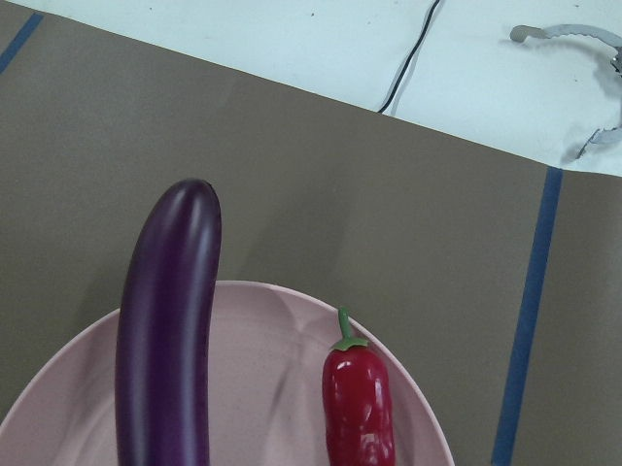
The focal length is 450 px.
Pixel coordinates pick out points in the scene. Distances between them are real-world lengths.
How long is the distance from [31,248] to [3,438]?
0.384ft

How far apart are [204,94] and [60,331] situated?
0.185 m

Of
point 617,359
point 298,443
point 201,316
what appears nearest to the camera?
point 201,316

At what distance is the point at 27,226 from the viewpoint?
0.290 metres

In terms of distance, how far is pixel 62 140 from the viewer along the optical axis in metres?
0.314

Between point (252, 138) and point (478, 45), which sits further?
point (478, 45)

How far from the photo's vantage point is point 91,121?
320 mm

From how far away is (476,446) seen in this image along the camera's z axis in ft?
0.802

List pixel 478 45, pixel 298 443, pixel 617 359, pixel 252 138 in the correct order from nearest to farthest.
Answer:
pixel 298 443, pixel 617 359, pixel 252 138, pixel 478 45

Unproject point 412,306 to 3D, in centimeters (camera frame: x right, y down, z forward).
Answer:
(6.1, 4.3, 27.2)

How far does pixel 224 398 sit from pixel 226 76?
0.741 ft

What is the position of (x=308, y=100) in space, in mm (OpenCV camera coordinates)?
(-2, -98, 327)

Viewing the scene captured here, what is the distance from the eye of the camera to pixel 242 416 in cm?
24.4

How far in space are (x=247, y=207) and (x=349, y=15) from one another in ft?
0.980

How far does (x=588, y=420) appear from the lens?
249mm

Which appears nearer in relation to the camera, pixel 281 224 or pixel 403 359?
pixel 403 359

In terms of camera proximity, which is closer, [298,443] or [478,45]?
[298,443]

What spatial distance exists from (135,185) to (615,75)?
0.470 m

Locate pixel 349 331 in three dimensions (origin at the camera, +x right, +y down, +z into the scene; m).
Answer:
(0.020, 0.050, 0.237)

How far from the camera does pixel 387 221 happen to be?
29.2 centimetres

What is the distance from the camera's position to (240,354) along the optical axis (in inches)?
9.96

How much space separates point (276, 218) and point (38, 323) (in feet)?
0.509

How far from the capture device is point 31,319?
0.269m
